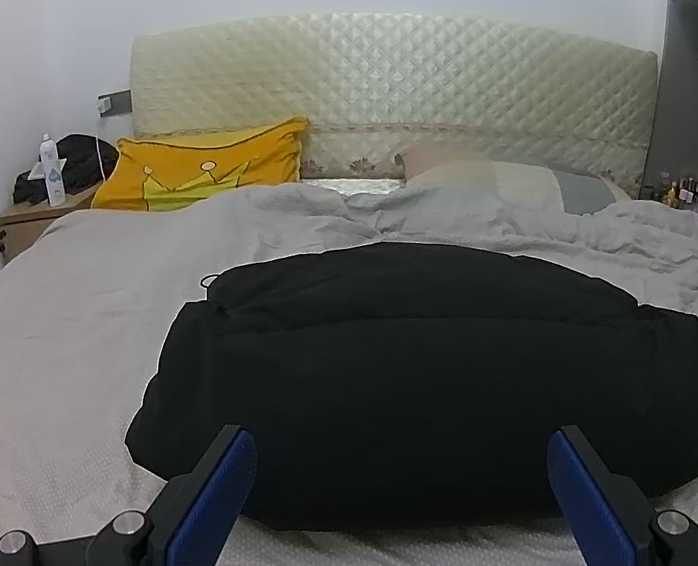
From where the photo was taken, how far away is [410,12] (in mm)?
1235

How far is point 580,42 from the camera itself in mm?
1147

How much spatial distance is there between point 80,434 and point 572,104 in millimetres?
1505

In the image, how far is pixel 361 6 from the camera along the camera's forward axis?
1239 mm

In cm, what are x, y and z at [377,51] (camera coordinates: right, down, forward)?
(7.1, -70.7, 124.6)

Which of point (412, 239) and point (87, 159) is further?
point (87, 159)

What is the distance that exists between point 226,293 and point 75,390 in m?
0.280

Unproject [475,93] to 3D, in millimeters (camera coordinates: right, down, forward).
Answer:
(375, -592, 1267)

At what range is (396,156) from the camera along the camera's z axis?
1316mm

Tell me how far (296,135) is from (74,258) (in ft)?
2.400

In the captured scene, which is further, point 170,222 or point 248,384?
point 170,222

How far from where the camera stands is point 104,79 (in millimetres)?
1389

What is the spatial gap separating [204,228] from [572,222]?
0.784 m

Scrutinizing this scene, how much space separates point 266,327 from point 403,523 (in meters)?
0.204

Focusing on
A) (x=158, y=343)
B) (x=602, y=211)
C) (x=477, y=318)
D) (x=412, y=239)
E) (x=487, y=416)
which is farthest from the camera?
(x=602, y=211)

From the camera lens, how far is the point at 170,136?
1365mm

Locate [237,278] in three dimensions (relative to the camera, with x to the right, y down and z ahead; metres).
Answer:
(-0.131, -0.006, 0.521)

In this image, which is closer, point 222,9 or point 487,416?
point 487,416

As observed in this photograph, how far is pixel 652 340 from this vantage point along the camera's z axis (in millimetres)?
372

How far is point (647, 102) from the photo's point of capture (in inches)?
47.34

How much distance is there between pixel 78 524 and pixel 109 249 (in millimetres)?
651

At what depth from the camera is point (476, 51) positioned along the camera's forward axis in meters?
1.212

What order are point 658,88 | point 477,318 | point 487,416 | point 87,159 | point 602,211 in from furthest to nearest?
point 87,159 > point 658,88 > point 602,211 > point 477,318 > point 487,416
